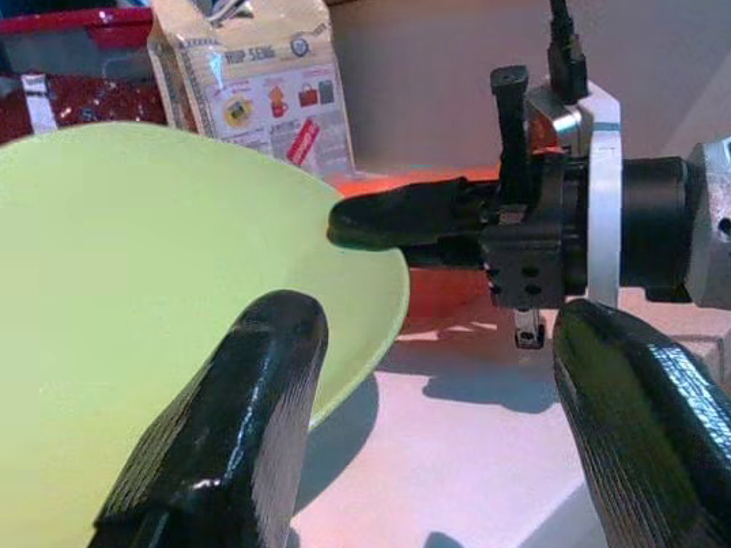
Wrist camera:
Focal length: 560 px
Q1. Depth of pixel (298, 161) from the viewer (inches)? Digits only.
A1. 19.2

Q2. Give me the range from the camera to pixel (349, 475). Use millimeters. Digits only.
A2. 217

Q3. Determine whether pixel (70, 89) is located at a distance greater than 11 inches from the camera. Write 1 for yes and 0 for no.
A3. 1

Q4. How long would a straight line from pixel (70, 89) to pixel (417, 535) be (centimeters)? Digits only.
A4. 44.0

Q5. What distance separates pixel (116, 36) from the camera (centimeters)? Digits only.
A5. 50.7

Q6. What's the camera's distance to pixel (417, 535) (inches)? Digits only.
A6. 7.5

